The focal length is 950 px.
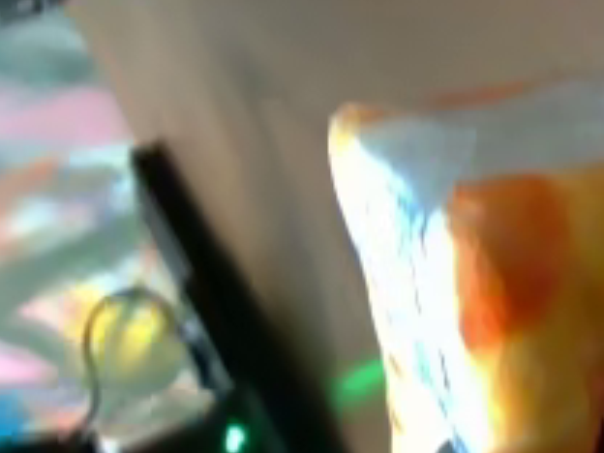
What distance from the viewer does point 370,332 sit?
34.9 cm

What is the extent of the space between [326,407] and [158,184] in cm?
21.3

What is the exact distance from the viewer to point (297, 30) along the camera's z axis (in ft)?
1.011

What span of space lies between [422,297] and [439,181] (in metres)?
0.011

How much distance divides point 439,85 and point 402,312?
0.479ft

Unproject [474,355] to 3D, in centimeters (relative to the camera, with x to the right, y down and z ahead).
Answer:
(1.4, 1.1, 7.7)

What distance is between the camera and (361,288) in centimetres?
34.1

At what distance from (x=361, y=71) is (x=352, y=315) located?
12.0cm

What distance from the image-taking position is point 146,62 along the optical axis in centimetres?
55.6

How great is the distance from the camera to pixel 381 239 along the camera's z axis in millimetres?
88

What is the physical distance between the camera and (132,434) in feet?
1.620

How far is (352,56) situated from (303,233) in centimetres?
12.6

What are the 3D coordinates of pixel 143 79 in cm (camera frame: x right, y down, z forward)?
(-8.9, -8.7, 58.3)

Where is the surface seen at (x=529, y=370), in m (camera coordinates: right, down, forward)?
(0.019, 0.012, 0.076)

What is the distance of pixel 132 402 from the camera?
1.798 ft

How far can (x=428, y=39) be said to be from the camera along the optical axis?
22.3 centimetres

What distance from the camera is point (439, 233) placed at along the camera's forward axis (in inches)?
2.97

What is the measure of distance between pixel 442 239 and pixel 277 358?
0.435 meters
